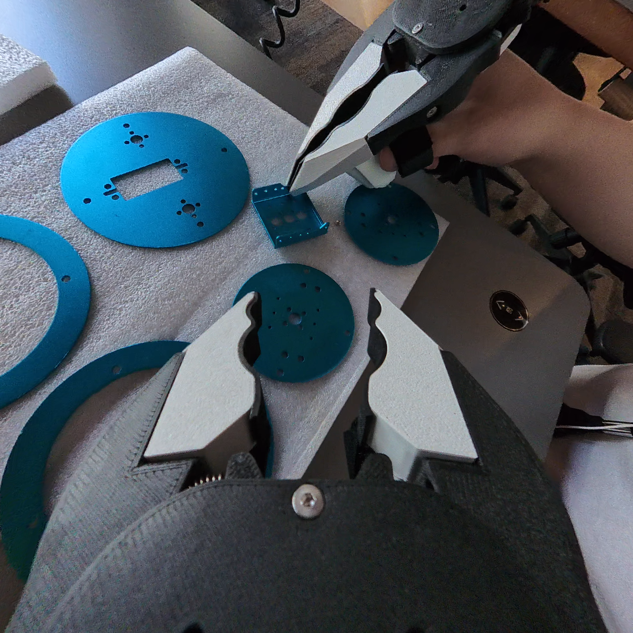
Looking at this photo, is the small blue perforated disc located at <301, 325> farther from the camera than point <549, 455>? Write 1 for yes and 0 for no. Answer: 0
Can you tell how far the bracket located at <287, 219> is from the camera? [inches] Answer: Approximately 7.6in.
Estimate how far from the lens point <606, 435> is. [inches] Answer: Depth: 7.8in.
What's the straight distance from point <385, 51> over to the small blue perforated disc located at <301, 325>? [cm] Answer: I get 18.2cm.
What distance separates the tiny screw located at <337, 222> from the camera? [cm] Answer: The camera is 20.3cm from the tiny screw located at <337, 222>.
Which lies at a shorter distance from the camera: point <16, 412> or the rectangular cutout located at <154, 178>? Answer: Point <16, 412> is closer to the camera.
